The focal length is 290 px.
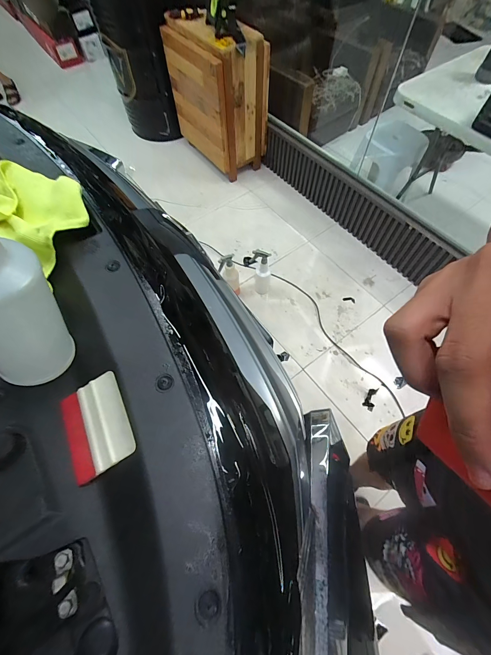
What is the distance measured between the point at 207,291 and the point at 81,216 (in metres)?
0.23

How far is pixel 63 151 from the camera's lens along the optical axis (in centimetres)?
57.5

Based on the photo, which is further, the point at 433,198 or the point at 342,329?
the point at 433,198

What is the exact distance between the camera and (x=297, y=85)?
6.013 feet

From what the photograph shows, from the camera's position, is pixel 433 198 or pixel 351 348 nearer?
pixel 351 348

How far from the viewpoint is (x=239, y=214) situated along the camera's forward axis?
78.04 inches

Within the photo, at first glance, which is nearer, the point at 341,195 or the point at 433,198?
the point at 341,195

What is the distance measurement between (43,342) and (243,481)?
0.26 metres

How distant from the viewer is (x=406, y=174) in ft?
6.03

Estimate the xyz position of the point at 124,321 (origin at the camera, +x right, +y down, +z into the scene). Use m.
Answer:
(-0.157, -0.008, 0.375)

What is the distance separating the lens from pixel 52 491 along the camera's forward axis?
0.29 m

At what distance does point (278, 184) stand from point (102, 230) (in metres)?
1.95

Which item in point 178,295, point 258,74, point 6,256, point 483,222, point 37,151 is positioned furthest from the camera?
point 483,222

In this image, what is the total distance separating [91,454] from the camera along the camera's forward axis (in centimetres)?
30.9

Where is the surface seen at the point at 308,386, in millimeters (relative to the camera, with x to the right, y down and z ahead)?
(304, 284, 1390)

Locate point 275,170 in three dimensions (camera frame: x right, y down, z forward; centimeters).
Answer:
(21.7, -112.6, 206.9)

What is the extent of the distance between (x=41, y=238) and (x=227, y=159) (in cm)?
187.1

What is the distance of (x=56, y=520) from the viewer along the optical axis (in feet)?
0.92

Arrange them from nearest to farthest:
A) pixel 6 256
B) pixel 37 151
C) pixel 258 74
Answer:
pixel 6 256 → pixel 37 151 → pixel 258 74

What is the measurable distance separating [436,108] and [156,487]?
1.63 meters

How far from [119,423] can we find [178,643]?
18.7 centimetres

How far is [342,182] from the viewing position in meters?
1.66

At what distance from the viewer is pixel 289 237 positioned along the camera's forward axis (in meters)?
1.84
